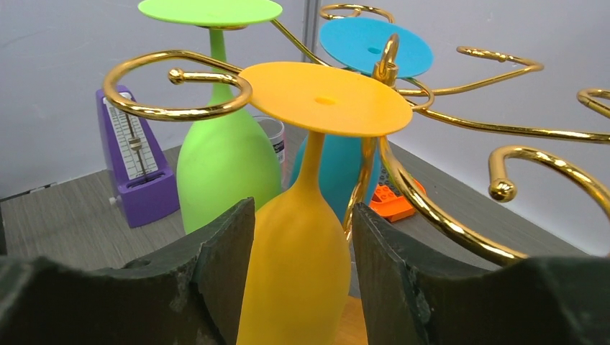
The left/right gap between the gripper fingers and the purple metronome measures 24.7 centimeters to the left.
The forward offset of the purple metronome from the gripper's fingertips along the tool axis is 21.1 centimeters.
